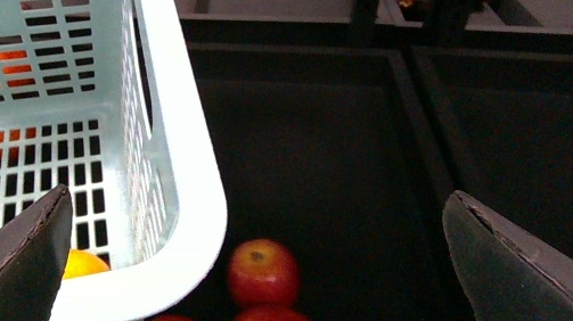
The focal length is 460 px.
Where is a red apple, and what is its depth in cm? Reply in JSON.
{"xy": [263, 274], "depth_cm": 44.1}
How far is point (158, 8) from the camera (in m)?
0.232
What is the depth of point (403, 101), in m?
0.744
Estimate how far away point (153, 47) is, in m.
0.213
